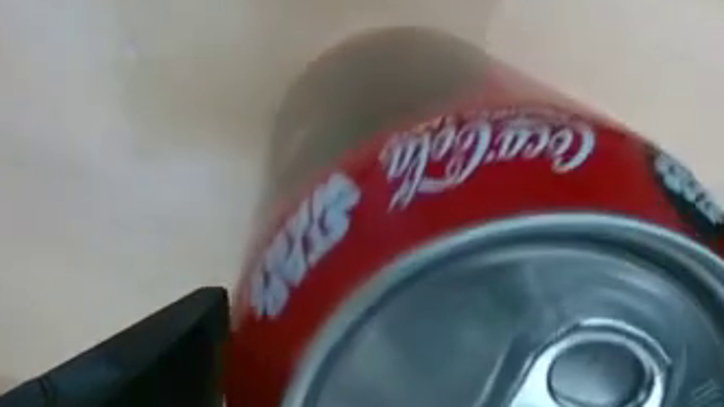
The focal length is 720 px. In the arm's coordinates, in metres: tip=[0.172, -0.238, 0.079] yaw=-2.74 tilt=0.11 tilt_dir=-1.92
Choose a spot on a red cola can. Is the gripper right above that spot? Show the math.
Red cola can: at (510, 375)
Going straight down, the gripper lands at: (480, 327)
Gap right in the image ~ -0.001 m
Gap up in the image ~ 0.009 m, ignoring height (the point only appears below the landing spot because of the viewpoint)
Image right, in the arm's axes = (cos(yaw), sin(yaw)) = (cos(-2.74), sin(-2.74)) = (-0.920, -0.391)
Image up, in the arm's axes = (-sin(yaw), cos(yaw)) = (0.391, -0.920)
Move = gap right * image right + gap up * image up = -0.001 * (-0.920, -0.391) + 0.009 * (0.391, -0.920) = (0.004, -0.008) m
Target = tip + move = (0.172, -0.238) + (0.004, -0.008) = (0.176, -0.246) m
Length of the move = sqrt(0.004**2 + (-0.008)**2) = 0.009 m
Lined up (within 0.02 m)? 0.009 < 0.02, so yes
